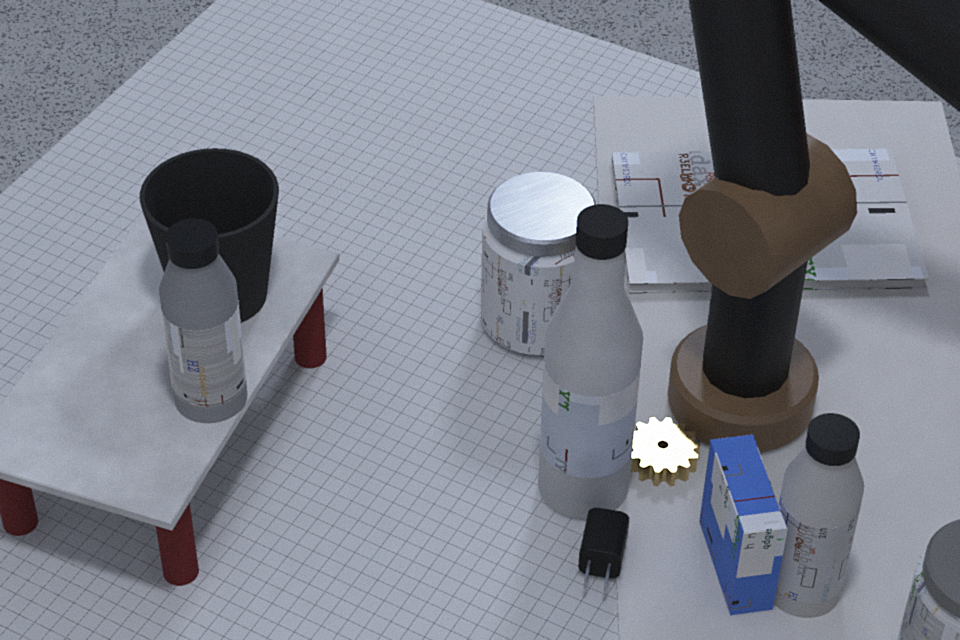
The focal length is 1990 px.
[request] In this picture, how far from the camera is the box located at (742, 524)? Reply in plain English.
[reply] The box located at (742, 524) lies at roughly 1.19 m from the camera.
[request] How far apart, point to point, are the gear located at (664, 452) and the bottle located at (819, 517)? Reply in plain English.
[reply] The vector from the gear located at (664, 452) to the bottle located at (819, 517) has a length of 0.17 m.
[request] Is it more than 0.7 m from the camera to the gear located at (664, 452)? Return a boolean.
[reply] True
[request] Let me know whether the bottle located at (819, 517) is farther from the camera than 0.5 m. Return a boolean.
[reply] True
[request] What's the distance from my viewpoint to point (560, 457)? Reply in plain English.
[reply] The distance from the camera to point (560, 457) is 1.26 m.
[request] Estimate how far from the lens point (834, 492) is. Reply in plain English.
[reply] Point (834, 492) lies at roughly 1.16 m from the camera.
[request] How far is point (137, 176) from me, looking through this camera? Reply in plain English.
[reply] The distance between the lens and point (137, 176) is 1.54 m.
